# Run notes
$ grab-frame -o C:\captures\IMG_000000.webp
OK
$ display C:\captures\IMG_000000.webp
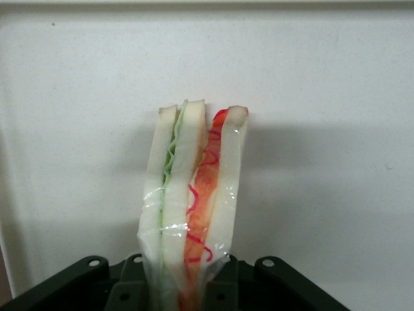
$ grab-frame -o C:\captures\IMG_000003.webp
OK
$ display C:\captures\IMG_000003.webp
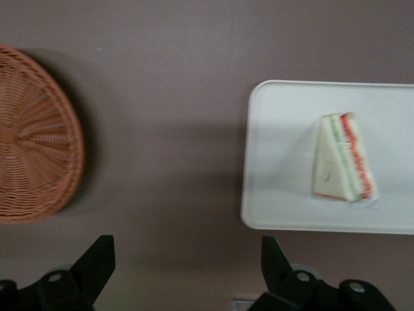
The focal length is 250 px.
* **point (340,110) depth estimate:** 40.7 centimetres
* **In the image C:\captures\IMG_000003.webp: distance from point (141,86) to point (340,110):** 32.6 centimetres
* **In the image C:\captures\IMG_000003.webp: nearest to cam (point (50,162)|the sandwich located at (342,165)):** the sandwich located at (342,165)
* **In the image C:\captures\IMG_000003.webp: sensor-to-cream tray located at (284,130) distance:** 42.0 centimetres
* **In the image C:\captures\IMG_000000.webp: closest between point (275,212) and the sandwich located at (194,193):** the sandwich located at (194,193)
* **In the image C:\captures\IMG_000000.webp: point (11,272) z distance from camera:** 19.4 centimetres
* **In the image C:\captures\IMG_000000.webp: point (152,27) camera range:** 15.6 centimetres
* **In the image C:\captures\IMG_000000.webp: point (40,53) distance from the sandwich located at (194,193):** 13.7 centimetres
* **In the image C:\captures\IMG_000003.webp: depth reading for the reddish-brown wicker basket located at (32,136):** 42.4 centimetres
